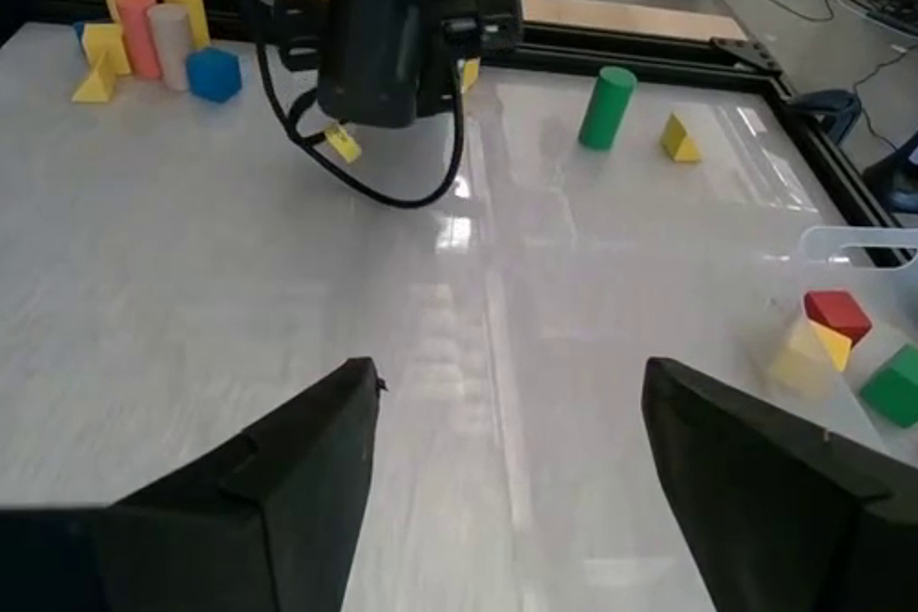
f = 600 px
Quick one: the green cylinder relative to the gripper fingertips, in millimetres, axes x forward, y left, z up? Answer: [369, -124, 179]
